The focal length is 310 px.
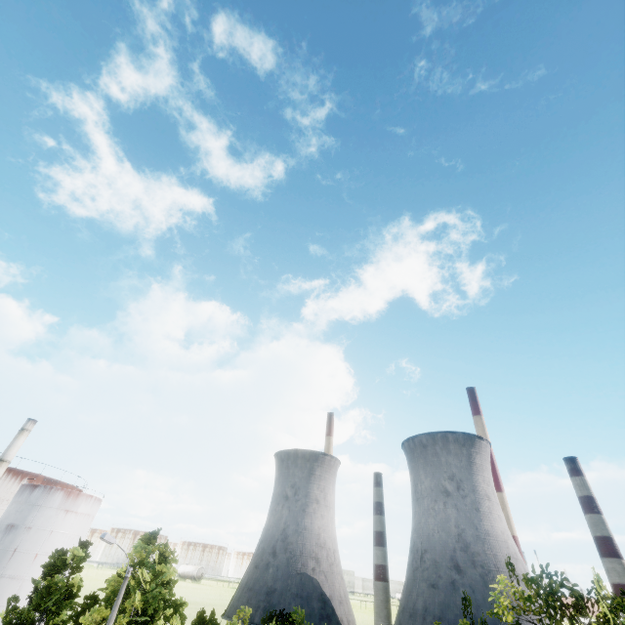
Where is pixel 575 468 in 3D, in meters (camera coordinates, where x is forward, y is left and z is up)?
(74.12, -62.43, -36.95)

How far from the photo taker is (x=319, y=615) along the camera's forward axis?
78188mm

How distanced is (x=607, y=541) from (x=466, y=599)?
81586 millimetres

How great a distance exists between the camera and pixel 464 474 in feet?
259

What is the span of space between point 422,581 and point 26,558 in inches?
2890

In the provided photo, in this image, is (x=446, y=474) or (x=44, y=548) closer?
(x=44, y=548)

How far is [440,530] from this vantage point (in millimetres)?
72562

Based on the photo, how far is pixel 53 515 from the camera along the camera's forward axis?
5006 cm

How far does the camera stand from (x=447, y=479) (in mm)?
78938

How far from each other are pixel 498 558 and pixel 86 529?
266 feet

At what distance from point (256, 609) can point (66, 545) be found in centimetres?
5371

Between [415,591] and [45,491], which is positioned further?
[415,591]

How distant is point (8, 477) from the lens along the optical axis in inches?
2857

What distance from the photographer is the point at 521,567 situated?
221 feet

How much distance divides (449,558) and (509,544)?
48.3 ft

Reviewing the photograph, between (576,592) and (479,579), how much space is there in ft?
240

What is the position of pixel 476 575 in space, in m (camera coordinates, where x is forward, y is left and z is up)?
(64.06, -33.53, -53.95)

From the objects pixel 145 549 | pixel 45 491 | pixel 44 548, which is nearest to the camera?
pixel 145 549

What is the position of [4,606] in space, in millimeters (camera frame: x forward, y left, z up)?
(43094, 42488, -40602)

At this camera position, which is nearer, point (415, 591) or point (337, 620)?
point (415, 591)

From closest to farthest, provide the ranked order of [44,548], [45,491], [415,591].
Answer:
[44,548]
[45,491]
[415,591]

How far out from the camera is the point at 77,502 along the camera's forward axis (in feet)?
173

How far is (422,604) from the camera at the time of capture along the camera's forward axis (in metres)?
64.9
